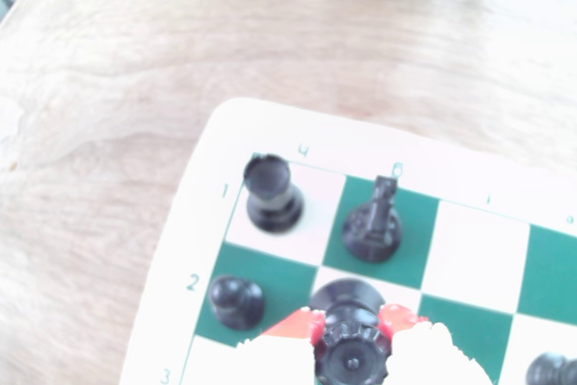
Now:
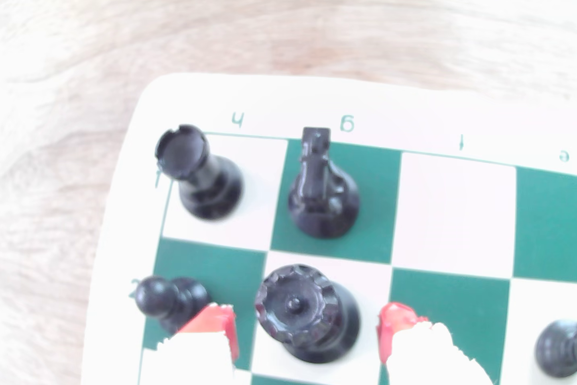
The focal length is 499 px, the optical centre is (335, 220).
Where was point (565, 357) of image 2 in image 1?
[551, 381]
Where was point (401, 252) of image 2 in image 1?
[430, 282]
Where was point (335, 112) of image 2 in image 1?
[389, 159]
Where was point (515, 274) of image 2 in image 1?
[518, 310]
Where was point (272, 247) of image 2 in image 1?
[323, 264]
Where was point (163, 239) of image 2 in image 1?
[225, 243]
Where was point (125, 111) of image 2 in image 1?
[197, 122]
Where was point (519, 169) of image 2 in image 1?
[532, 226]
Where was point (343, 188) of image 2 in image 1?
[394, 225]
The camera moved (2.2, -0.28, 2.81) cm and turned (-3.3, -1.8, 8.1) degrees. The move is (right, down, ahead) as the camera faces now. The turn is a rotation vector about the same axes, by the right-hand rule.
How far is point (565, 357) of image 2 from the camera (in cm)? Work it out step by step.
In image 1: (551, 381)
Lens distortion: too large to triangulate
Depth ~ 12.4 cm
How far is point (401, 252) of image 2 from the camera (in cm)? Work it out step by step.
In image 1: (430, 282)
Lens distortion: small
With the camera's turn undone = (430, 282) rotated by (3.3, 1.8, -8.1) degrees = (452, 238)
Shift in x = 452 - 401 = 51 px
Pixels from centre = 452 - 335 = 117 px
Depth = (focal length * move right - pixels from centre * move ahead) / shift = (499 * 2.2 - 117 * 2.81) / 51 = (1097.8 - 328.77) / 51 = 769.03 / 51 = 15.1 cm
